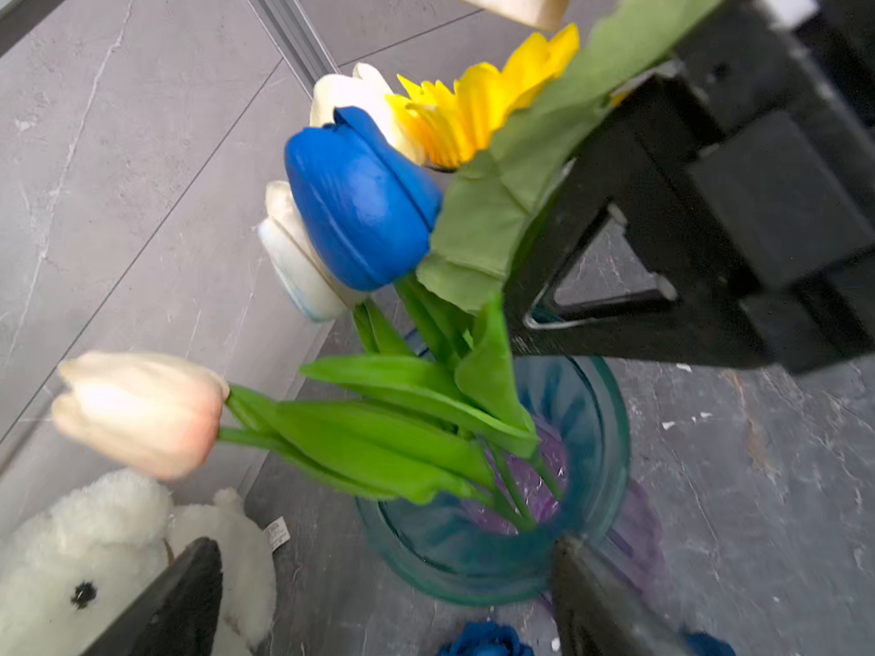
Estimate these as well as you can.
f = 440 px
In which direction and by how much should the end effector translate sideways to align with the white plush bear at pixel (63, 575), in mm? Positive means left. 202
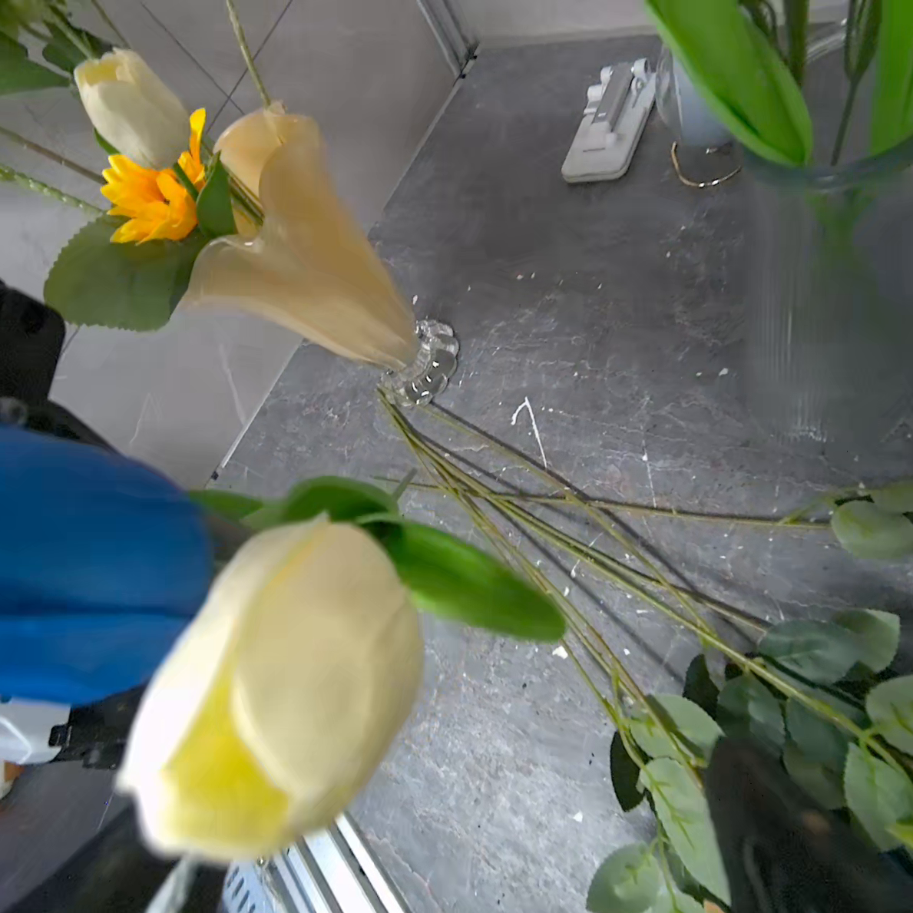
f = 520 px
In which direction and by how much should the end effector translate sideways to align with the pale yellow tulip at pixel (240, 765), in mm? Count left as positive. 25
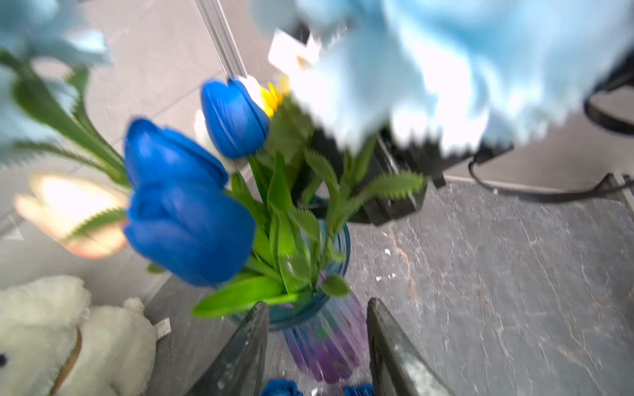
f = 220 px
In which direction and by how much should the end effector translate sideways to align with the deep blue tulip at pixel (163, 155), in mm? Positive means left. 61
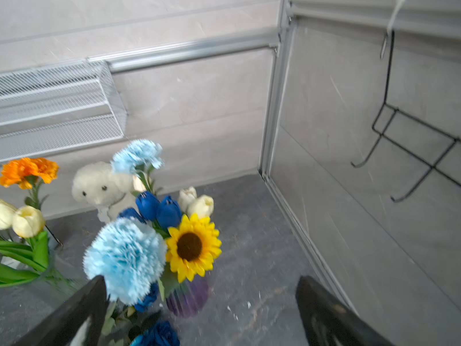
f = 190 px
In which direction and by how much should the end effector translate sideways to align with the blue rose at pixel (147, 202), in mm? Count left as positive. 83
